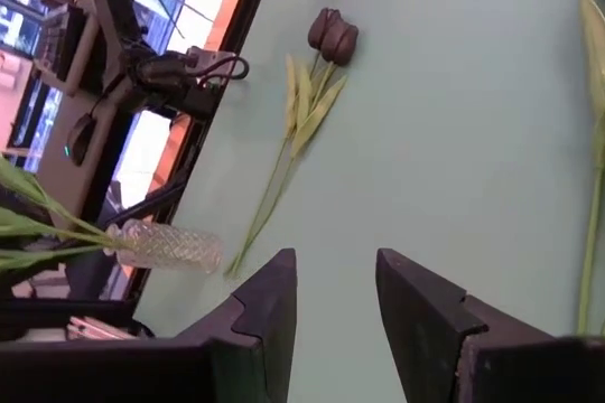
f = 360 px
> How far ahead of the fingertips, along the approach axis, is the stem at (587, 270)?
89 mm.
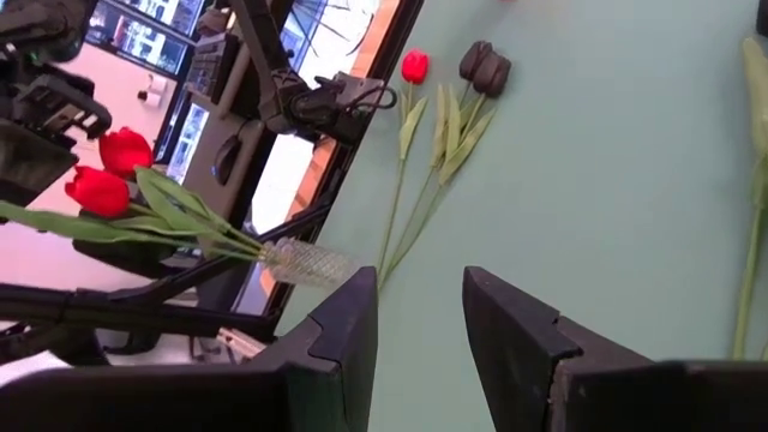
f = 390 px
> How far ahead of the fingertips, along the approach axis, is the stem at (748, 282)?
108 mm.
